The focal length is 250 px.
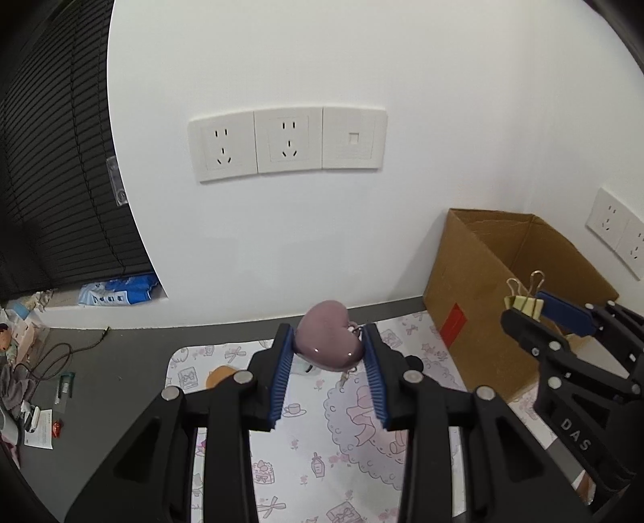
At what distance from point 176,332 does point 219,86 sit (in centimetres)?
45.2

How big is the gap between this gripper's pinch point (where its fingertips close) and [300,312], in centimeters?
36.0

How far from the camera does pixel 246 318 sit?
464 millimetres

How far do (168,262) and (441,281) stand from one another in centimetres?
48.6

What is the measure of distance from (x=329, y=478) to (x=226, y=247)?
1.227 ft

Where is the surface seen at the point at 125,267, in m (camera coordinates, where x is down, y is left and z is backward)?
(0.004, 0.409, -0.374)

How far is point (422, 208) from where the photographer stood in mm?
386

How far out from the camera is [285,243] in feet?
1.237

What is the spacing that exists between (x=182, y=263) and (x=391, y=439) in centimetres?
42.8

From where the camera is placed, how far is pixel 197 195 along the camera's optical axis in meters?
0.296

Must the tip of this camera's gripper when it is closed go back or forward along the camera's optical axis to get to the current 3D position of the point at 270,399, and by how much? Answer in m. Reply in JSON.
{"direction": "back", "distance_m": 0.061}

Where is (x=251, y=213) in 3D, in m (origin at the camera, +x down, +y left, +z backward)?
(-0.074, 0.109, -0.334)

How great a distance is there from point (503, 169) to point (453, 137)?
15.1 cm

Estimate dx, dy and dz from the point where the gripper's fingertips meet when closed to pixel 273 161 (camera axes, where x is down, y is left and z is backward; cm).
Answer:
(-16.8, 7.0, -16.1)

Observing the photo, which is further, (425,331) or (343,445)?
(425,331)

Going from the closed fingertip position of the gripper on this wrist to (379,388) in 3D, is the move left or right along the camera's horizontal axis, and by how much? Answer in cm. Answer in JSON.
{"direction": "right", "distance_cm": 1.8}

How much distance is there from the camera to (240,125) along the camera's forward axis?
0.252m

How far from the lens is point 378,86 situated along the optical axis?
253mm

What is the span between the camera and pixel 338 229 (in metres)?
0.380

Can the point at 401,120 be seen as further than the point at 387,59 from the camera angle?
Yes

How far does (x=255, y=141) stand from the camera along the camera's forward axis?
270 mm

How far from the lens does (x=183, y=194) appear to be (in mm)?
290

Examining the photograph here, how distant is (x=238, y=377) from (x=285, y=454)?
305 mm

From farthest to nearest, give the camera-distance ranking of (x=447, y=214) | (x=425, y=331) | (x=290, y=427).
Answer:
(x=425, y=331)
(x=447, y=214)
(x=290, y=427)

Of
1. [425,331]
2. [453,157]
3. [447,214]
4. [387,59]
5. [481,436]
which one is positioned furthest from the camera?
[425,331]

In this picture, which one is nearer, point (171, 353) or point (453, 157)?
point (453, 157)

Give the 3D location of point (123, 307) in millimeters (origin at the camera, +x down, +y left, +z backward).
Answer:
(87, 424, -377)
